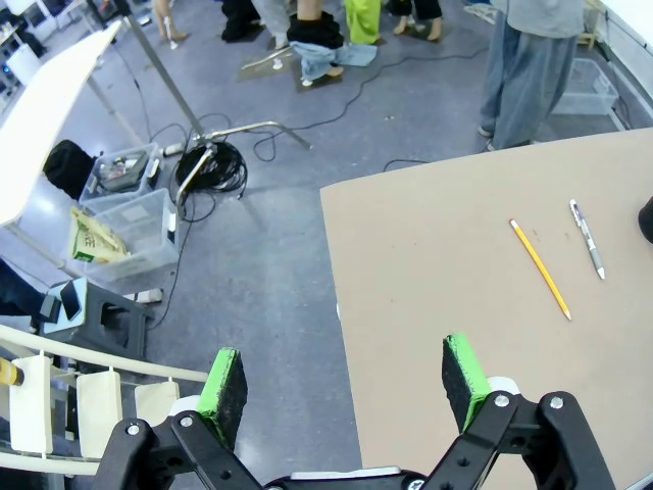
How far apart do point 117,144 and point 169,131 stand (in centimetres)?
46.5

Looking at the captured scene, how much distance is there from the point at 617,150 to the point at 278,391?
137.0 cm

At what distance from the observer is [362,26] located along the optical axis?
209.8cm

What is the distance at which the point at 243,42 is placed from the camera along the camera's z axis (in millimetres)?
2662

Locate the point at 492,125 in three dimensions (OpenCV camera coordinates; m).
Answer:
(0.814, -0.609, 1.615)

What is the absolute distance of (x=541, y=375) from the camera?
41.8 centimetres

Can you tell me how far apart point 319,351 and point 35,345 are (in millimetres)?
1045

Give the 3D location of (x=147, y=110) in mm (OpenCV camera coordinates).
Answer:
(-1386, -1080, 2511)

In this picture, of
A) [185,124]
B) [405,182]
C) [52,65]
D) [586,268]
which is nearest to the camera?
[586,268]

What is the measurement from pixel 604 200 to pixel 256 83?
2306 mm

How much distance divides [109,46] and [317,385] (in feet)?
14.945

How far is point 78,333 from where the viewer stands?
1155 mm

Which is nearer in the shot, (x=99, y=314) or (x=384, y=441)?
(x=384, y=441)

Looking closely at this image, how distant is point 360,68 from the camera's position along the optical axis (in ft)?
7.148

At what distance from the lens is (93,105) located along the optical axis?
9.172ft

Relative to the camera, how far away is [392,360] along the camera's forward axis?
47.4cm

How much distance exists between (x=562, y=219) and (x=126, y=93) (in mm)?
3384

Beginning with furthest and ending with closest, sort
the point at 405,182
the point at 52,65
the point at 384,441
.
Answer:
1. the point at 52,65
2. the point at 405,182
3. the point at 384,441

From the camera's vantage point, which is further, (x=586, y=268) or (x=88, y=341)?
(x=88, y=341)

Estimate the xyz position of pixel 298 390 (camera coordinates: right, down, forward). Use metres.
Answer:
(-0.108, 0.554, 1.384)

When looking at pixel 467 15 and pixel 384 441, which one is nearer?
pixel 384 441

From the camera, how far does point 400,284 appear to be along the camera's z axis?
521 mm

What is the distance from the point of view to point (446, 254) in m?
0.527
